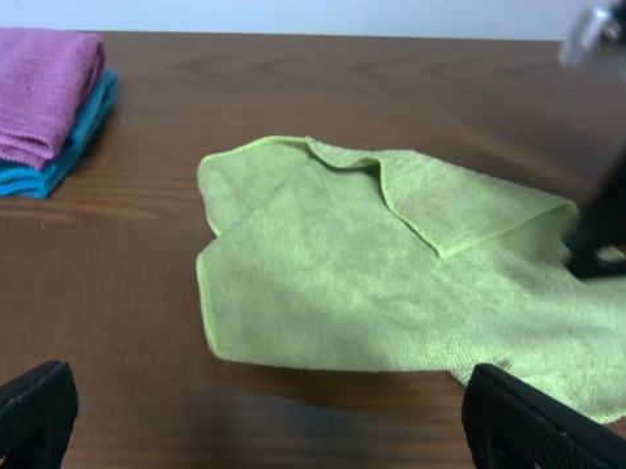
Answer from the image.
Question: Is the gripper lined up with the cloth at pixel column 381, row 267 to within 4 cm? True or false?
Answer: false

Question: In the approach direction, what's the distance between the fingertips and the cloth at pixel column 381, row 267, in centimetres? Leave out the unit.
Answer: 18.2

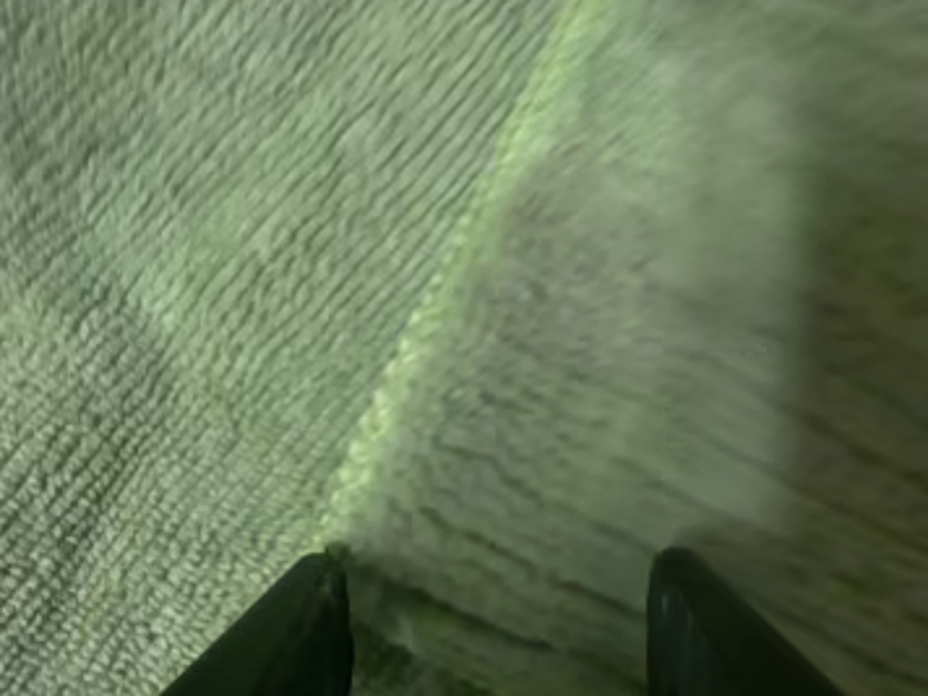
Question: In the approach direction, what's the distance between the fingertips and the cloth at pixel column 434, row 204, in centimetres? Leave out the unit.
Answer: 3.3

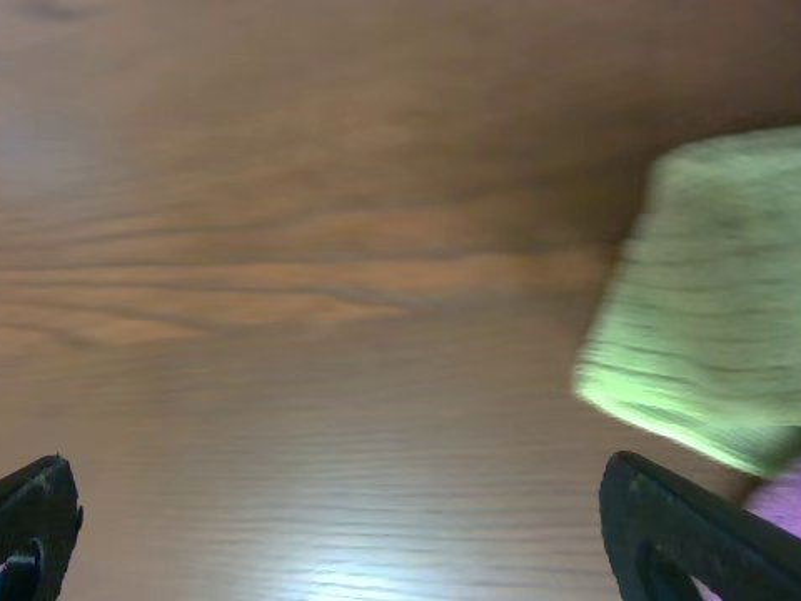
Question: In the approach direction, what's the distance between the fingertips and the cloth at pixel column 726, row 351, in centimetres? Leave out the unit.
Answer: 8.8

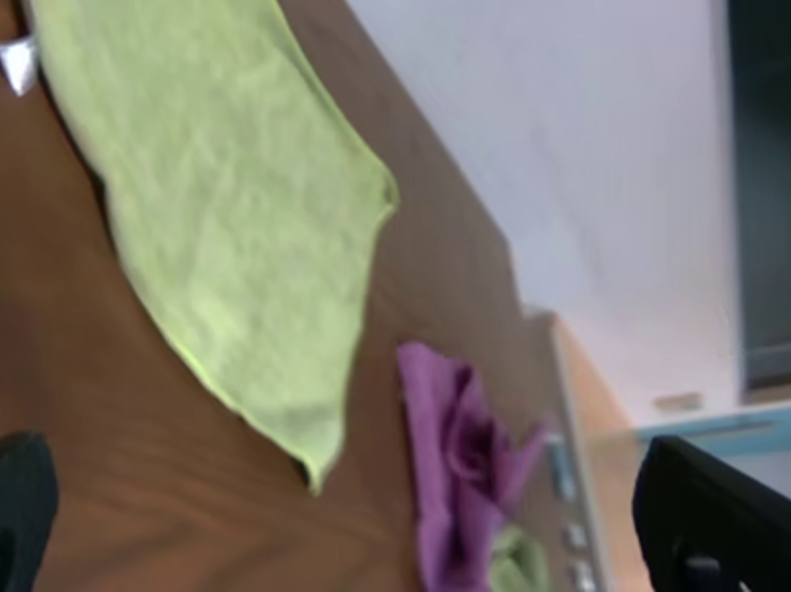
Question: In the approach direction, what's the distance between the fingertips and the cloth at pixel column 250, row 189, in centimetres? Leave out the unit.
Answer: 30.1

